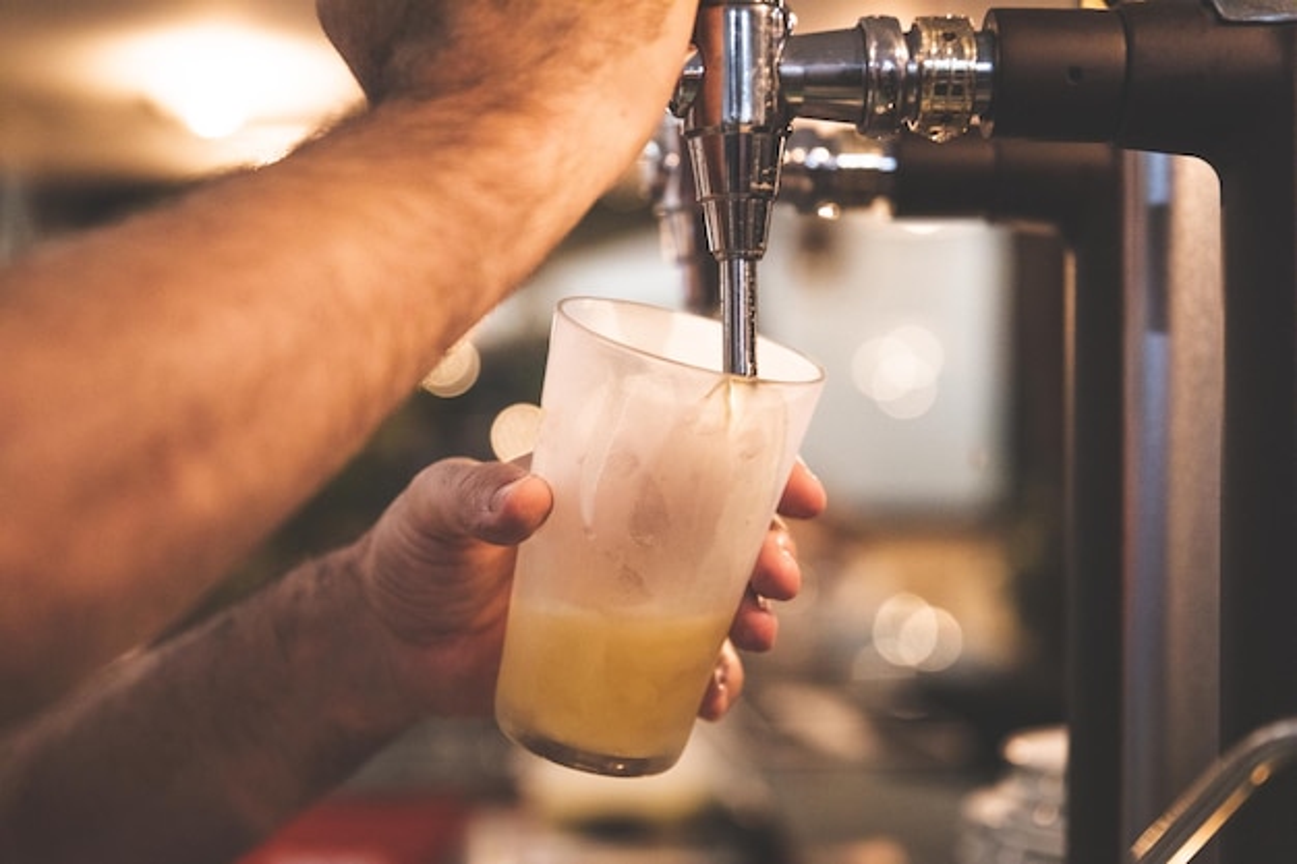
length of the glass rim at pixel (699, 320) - 3.5 inches
